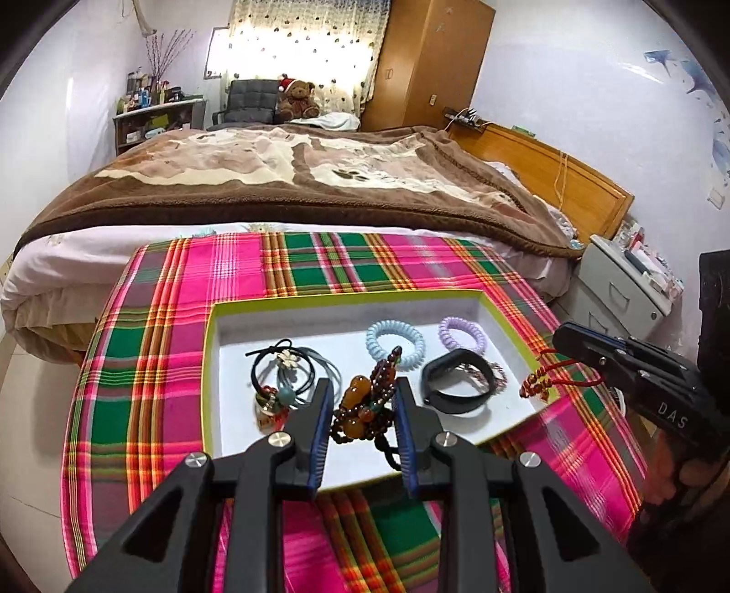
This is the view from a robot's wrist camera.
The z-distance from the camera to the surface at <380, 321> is 27 centimeters.
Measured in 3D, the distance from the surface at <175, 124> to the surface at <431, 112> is 203 centimeters.
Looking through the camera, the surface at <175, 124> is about 151 centimeters away.
